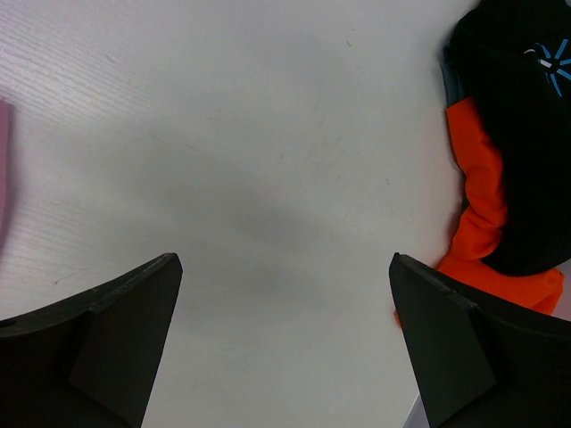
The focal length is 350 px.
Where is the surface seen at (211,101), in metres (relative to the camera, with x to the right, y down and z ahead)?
(-0.048, -0.075, 0.235)

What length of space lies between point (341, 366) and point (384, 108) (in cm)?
24.3

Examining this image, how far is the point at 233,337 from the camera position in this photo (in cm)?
27.9

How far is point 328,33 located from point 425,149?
0.462 feet

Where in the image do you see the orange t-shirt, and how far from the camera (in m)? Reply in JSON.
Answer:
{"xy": [481, 201], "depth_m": 0.326}

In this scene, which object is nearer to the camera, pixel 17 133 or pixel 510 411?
pixel 510 411

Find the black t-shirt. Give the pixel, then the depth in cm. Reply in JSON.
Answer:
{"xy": [517, 124], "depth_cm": 27.9}

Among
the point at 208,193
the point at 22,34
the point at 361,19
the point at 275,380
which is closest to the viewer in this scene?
the point at 22,34

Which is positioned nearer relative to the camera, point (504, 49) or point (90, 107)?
point (90, 107)

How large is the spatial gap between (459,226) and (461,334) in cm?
29.5

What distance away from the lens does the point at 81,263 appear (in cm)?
22.0

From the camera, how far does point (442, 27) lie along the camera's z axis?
1.010ft

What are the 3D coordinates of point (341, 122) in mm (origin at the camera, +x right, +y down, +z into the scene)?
(47, -72, 283)

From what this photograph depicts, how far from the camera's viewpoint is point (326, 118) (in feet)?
0.904

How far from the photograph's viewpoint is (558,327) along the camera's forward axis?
0.224ft

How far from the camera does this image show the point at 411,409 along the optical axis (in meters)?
0.409

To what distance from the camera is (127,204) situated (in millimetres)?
225

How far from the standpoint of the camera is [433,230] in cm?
35.5

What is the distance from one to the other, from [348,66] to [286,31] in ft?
0.188
